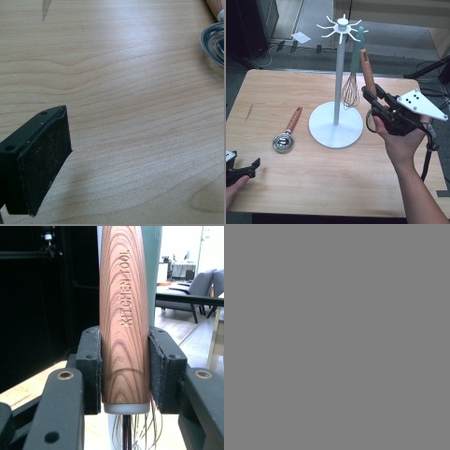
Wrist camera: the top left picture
<question>How far from the camera would you say the tabletop at column 128, row 93 is (centimeters)? Roughly is fine. Answer in JSON.</question>
<answer>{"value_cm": 15}</answer>
<question>Between the tabletop at column 128, row 93 and the point at column 27, row 111, how far is it (centimeters)? Roughly is fine. Answer in JSON.</question>
<answer>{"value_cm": 7}</answer>
<question>What's the distance to the point at column 105, row 210 from the camera position (centimeters)? Roughly is fine. Answer in JSON.</question>
<answer>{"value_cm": 10}</answer>
<question>distance from camera to the point at column 132, row 149 (centimeters)? Roughly is fine. Answer in JSON.</question>
<answer>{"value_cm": 12}</answer>
<question>Which is nearer in depth, the point at column 215, row 174 or the point at column 27, row 111? Answer in JSON.</question>
<answer>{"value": "point at column 215, row 174"}</answer>
<question>Between the point at column 114, row 158 and the point at column 45, row 163, which is nearer the lens? Answer in JSON.</question>
<answer>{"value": "point at column 45, row 163"}</answer>
<question>is the point at column 147, row 142 closer than 20 centimetres to the camera
Answer in JSON.</question>
<answer>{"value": true}</answer>
